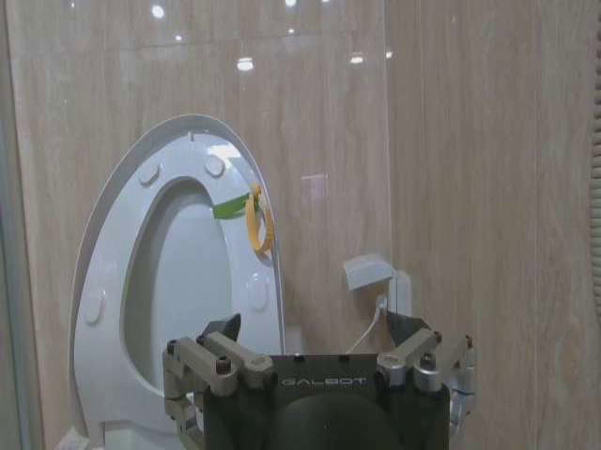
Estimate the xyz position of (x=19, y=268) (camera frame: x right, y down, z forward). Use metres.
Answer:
(-0.823, 0.079, 0.849)

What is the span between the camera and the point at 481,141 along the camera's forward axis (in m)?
0.45

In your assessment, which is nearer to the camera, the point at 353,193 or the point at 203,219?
the point at 203,219

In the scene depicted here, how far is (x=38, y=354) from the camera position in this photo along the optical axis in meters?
0.84

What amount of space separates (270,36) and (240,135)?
230 mm

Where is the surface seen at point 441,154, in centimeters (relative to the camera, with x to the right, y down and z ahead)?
(26.0, -11.2, 57.7)

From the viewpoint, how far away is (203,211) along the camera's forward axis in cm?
61.3

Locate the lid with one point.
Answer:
[179,272]

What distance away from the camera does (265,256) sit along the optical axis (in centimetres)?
52.0

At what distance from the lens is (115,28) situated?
33.55 inches

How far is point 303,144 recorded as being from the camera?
86.9 cm

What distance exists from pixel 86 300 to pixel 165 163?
239mm

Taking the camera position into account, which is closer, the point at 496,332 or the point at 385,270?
the point at 496,332

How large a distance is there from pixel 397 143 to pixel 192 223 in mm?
535

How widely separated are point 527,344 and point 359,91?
655 mm

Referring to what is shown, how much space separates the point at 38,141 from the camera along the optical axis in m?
0.86

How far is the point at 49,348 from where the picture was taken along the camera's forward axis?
84.1 centimetres

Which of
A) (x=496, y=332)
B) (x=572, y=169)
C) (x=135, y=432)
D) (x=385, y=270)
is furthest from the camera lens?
(x=385, y=270)
